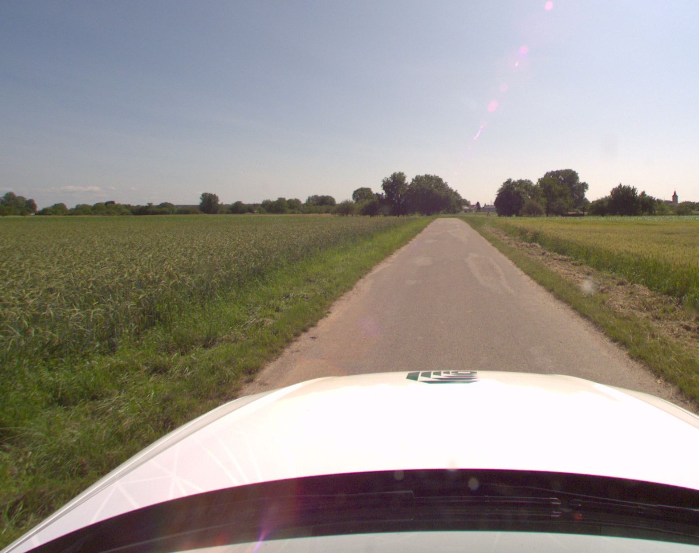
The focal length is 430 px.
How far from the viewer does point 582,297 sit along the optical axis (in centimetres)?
649

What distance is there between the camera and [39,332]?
454cm

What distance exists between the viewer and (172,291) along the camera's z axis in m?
6.49

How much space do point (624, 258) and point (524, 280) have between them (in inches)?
82.5

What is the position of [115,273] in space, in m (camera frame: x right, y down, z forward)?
(-3.07, -0.10, 6.67)

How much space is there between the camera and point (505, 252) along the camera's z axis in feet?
45.4

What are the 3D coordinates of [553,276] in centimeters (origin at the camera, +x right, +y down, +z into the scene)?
(424, 5, 848)

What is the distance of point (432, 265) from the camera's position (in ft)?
37.9

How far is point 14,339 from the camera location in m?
4.76

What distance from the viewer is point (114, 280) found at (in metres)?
6.30

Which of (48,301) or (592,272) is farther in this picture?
(592,272)

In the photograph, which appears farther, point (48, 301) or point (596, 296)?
point (596, 296)

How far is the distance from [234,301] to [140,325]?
5.59 feet

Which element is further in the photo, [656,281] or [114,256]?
[114,256]

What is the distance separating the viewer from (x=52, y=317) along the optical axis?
5148 millimetres

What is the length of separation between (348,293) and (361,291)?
276mm

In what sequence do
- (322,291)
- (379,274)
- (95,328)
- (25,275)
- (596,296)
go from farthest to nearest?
(379,274), (322,291), (25,275), (596,296), (95,328)

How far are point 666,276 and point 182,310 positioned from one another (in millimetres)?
7751

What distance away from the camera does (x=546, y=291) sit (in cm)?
762

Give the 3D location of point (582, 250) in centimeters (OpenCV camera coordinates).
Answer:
(651, -64, 1116)

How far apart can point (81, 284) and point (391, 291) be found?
4.60 m

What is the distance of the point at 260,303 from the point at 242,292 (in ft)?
3.39

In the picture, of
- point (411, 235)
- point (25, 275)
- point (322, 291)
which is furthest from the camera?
point (411, 235)
